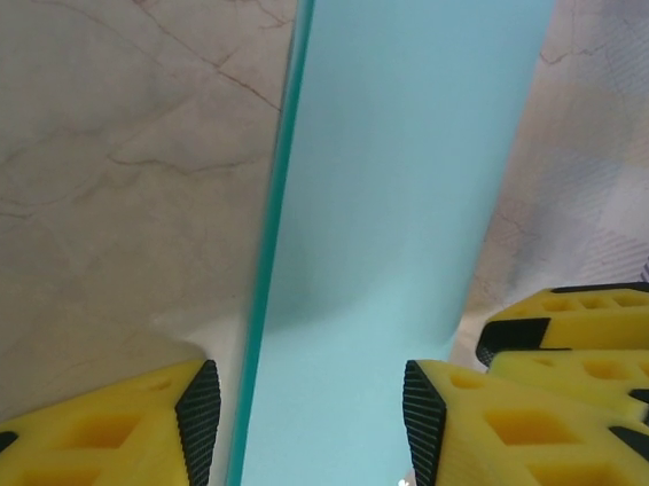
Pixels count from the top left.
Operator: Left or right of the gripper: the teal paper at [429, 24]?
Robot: right
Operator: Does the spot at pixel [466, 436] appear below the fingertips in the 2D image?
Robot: yes
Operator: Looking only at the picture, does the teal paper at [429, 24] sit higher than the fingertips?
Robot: yes
